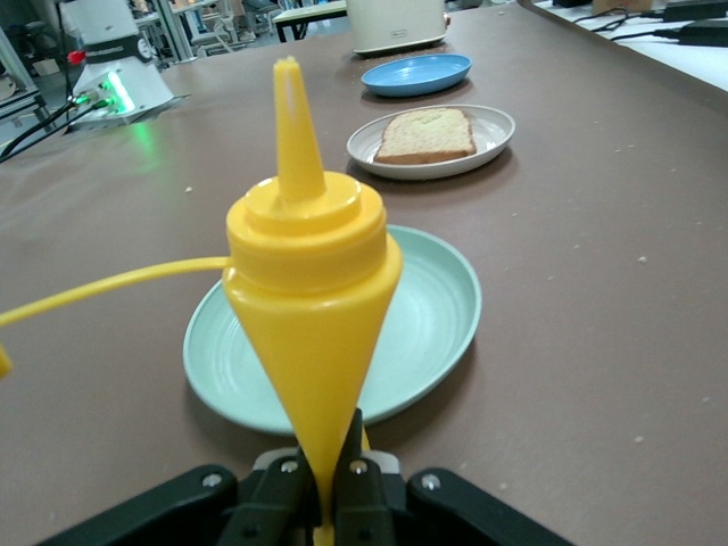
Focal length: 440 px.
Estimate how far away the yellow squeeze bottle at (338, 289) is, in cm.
10.3
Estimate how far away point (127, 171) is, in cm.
67.6
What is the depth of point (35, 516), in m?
0.234
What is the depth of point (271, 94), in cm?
91.5
